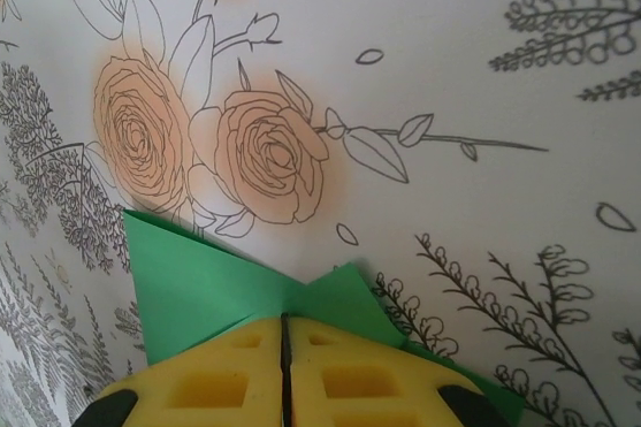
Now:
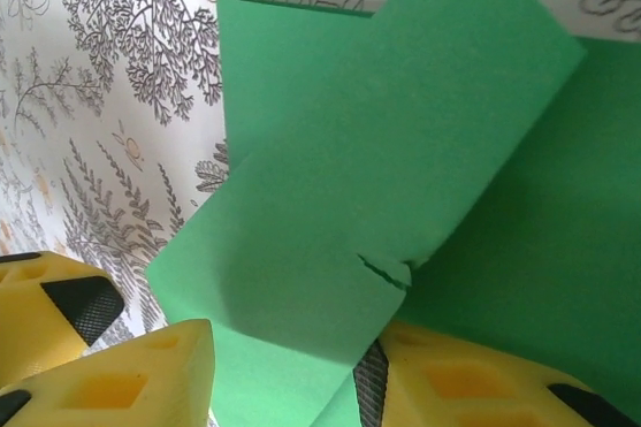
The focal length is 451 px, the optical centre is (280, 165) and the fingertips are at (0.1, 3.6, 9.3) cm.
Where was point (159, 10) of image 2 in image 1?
[86, 188]
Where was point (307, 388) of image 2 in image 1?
out of view
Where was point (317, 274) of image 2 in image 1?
out of view
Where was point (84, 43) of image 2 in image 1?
[22, 178]
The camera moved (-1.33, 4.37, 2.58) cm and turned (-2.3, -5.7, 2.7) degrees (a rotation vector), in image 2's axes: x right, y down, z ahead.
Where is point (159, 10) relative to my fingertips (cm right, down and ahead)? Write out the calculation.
In image 1: (86, 188)
Lens distortion: small
Without the rotation = (86, 188) rotated by (2.3, 5.7, -2.7) degrees = (138, 177)
Disparity in y = 177 - 10 = 167 px
Pixels from centre = 177 - 165 = 12 px
Depth = (focal length * move down - pixels from centre * move ahead) / disparity = (451 * 4.37 - 12 * 2.58) / 167 = (1970.87 - 30.96) / 167 = 1939.91 / 167 = 11.6 cm
Right of the camera = (x - centre x) * depth / focal length = (159 - 280) * 11.6 / 451 = -3.1 cm
Down from the camera = (y - centre y) * depth / focal length = (10 - 165) * 11.6 / 451 = -4.0 cm
From the fingertips = (right, down, depth) - fingertips = (-3.1, -4.0, 11.6) - (0.1, 3.6, 9.3) = (-3.2, -7.6, 2.3) cm
Would the fingertips close on that exact spot? no
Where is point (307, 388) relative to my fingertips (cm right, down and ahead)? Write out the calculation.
In image 1: out of view, so can't triangulate
Depth: about 10.0 cm
Right of the camera = (x - centre x) * depth / focal length = (307 - 280) * 10.0 / 451 = 0.6 cm
Down from the camera = (y - centre y) * depth / focal length = (388 - 165) * 10.0 / 451 = 4.9 cm
From the fingertips = (right, down, depth) - fingertips = (0.6, 4.9, 10.0) - (0.1, 3.6, 9.3) = (0.5, 1.3, 0.7) cm
Would the fingertips close on that exact spot? maybe
